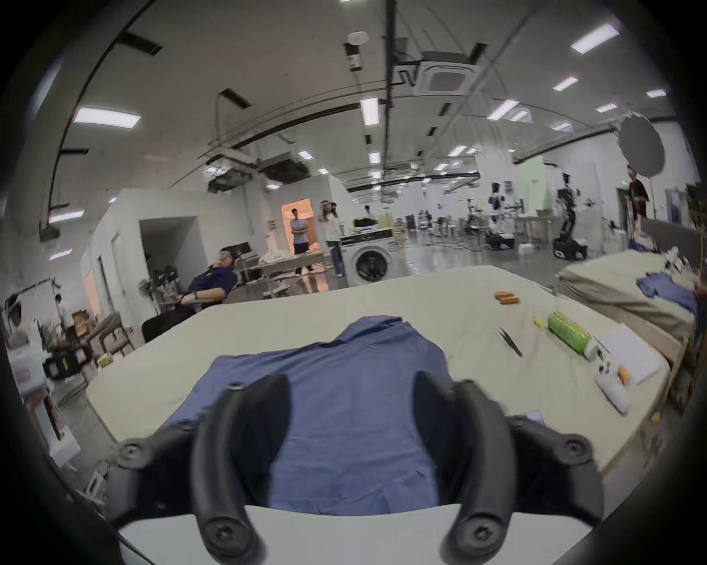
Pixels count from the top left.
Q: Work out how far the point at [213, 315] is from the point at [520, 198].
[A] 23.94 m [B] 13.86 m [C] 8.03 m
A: [C]
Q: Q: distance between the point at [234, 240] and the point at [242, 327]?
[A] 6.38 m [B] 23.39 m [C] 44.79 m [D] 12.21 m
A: [A]
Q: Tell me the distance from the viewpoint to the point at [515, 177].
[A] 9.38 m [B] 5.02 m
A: [B]
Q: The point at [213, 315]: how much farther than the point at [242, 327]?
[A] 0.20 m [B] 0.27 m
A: [B]
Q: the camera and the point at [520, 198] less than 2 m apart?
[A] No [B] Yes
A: [A]
